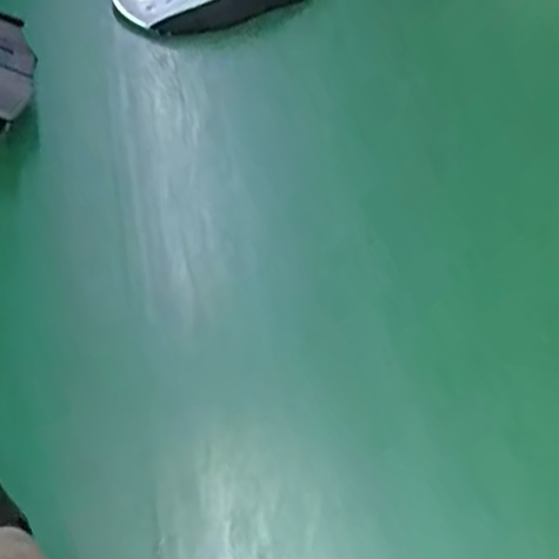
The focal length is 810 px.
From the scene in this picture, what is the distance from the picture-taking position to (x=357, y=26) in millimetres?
425

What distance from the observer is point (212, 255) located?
37.8cm

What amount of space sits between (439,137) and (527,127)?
45 mm

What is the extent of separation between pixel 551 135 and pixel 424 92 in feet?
0.221

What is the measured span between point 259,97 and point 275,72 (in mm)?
17

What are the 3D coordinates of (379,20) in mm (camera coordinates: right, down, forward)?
(53, -138, 427)

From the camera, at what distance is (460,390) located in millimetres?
339

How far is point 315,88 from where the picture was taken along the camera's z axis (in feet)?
1.333

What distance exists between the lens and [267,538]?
299 millimetres

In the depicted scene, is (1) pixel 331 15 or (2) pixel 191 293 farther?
(1) pixel 331 15

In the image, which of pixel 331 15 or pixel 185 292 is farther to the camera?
pixel 331 15

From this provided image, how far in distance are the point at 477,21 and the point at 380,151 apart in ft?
0.332

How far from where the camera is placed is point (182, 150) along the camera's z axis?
388mm

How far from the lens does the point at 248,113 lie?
396 mm

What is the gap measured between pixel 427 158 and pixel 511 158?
0.136 feet

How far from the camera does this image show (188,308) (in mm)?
388

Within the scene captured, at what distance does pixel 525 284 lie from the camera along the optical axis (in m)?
0.365

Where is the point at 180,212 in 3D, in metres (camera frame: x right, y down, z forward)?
(-0.047, -0.032, 0.387)

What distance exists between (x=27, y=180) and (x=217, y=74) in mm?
107

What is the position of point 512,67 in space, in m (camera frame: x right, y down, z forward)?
(0.123, -0.112, 0.424)
